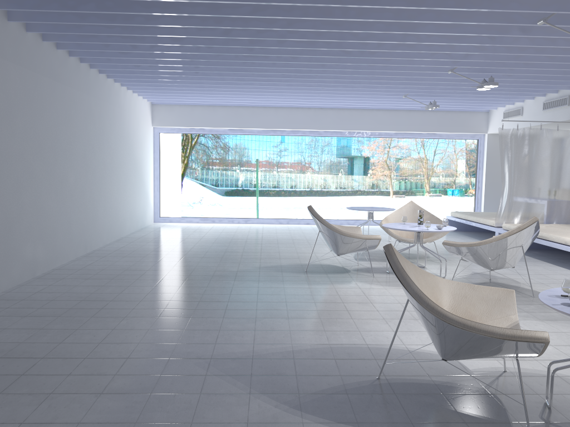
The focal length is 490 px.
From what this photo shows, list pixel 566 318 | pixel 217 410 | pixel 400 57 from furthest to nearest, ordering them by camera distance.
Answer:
pixel 400 57, pixel 566 318, pixel 217 410

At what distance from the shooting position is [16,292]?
4.45 meters

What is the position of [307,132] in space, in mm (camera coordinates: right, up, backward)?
(475, 1717, -10395)

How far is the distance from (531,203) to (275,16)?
17.9ft

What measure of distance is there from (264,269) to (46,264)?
238cm

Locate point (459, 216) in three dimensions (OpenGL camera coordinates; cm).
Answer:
(328, -6, -928)

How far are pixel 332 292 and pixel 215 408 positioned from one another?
2463 mm

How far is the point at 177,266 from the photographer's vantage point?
229 inches

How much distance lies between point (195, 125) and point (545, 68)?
650 cm

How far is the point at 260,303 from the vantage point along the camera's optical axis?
4.23 meters

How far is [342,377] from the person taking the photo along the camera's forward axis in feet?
9.01

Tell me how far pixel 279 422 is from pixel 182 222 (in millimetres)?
8535

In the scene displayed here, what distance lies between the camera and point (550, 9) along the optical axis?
3962 mm

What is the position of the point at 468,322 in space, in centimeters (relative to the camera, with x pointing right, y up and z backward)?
(81, -48, -219)

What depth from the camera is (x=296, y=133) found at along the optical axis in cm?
1039

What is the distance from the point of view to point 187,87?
8016 millimetres

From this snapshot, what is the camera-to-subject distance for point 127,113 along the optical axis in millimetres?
8375

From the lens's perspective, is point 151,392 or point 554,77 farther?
point 554,77

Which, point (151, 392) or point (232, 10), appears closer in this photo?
point (151, 392)

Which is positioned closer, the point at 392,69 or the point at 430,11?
the point at 430,11

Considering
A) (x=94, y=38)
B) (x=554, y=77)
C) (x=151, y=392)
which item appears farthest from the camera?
(x=554, y=77)

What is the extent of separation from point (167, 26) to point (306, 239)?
450 centimetres

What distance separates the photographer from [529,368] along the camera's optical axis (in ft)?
9.56
